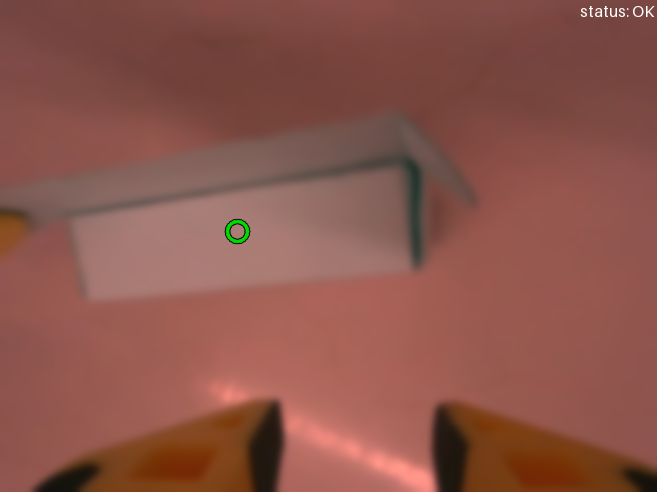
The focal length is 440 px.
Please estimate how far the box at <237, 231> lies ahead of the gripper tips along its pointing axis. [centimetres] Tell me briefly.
Something like 8.7 cm.
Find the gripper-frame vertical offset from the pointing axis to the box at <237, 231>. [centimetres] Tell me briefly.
A correction of 0.8 cm up.
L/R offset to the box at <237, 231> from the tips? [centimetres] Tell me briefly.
Looks like 4.7 cm left.
